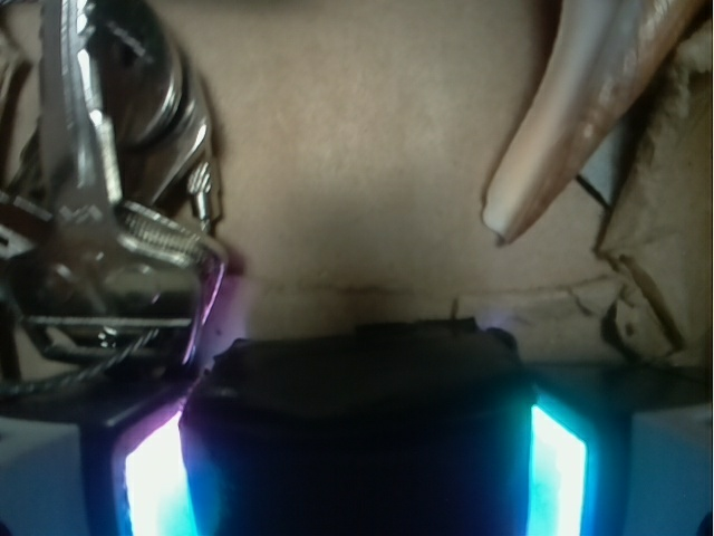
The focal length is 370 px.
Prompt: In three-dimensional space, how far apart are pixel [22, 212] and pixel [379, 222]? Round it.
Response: 0.05 meters

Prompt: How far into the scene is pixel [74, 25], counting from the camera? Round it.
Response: 0.04 meters

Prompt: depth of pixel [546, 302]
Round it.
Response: 0.06 meters

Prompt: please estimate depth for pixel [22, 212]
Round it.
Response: 0.05 meters

